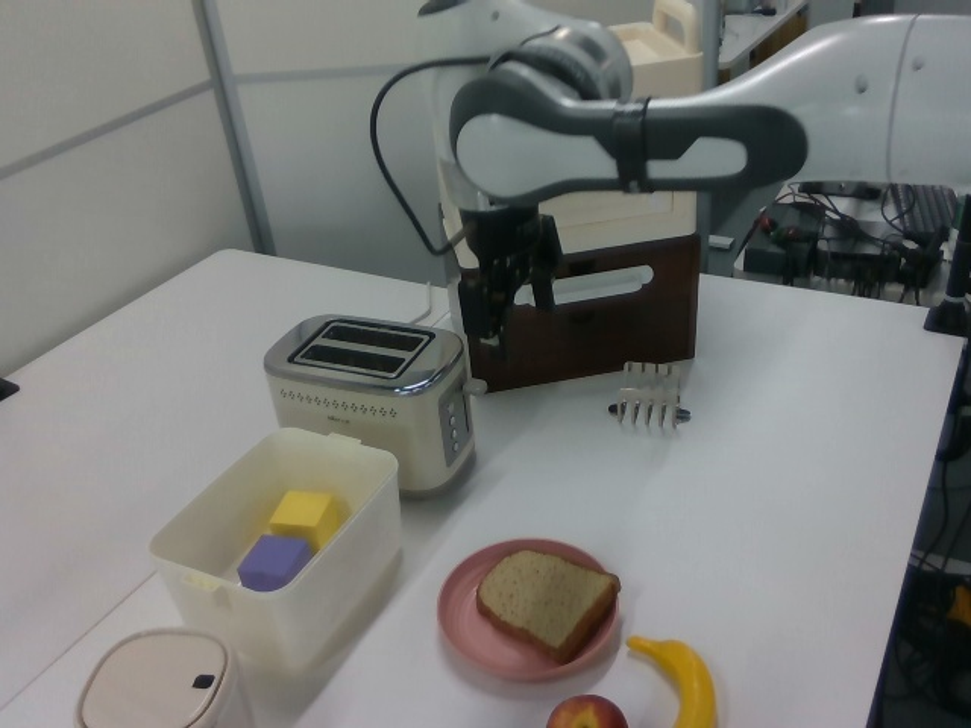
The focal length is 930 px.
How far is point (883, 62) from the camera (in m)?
0.586
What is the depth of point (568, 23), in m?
0.730
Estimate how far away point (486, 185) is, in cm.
69.5
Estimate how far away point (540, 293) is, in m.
0.979
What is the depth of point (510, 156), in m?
0.666
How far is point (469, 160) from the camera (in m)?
0.684
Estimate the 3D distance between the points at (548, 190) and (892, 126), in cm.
23.5
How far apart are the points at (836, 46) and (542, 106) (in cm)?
19.6
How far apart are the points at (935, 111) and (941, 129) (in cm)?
1.2
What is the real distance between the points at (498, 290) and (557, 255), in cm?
9.5
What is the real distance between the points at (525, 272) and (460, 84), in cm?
22.1
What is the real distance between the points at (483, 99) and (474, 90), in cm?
1.6
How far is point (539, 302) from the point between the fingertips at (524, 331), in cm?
4.4
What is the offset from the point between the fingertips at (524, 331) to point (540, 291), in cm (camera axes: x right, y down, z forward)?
1.8, -4.2, 1.5
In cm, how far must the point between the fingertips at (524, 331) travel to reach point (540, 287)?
5.1
